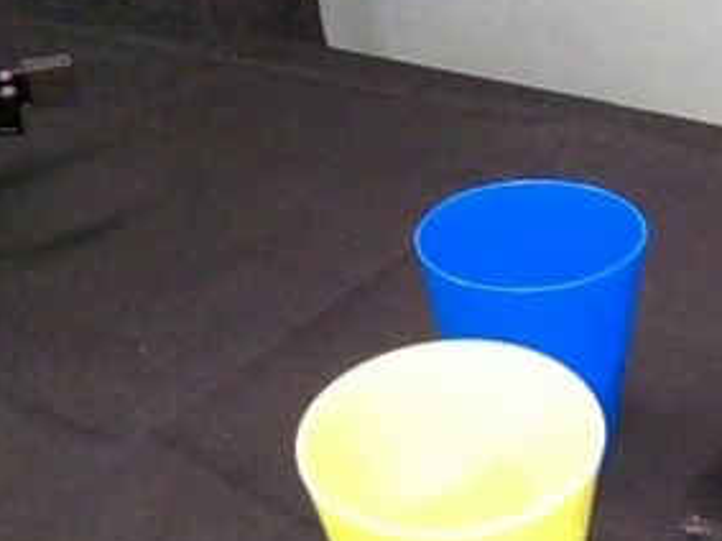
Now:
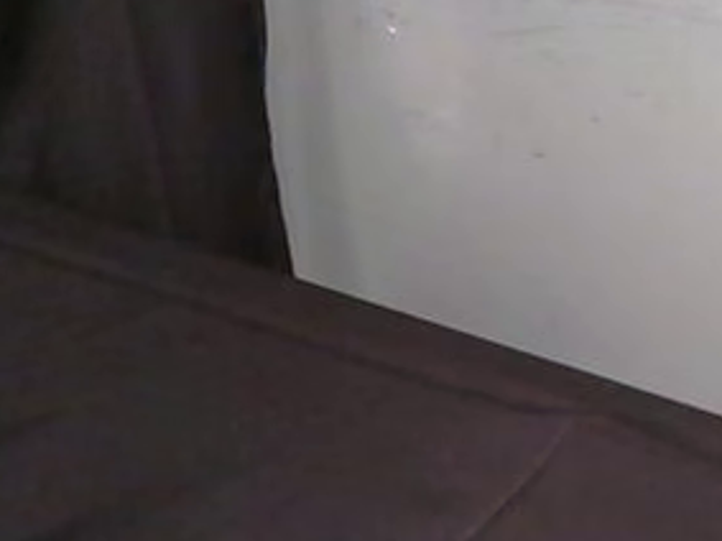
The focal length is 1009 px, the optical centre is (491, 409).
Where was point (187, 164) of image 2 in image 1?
out of view
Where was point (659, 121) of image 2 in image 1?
out of view
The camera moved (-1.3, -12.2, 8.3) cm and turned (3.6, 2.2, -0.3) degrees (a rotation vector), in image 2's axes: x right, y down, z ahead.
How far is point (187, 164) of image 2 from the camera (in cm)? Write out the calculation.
In image 1: out of view, so can't triangulate
Depth ≈ 82.6 cm
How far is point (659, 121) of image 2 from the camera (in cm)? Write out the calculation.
In image 1: out of view, so can't triangulate
Depth ≈ 70.6 cm
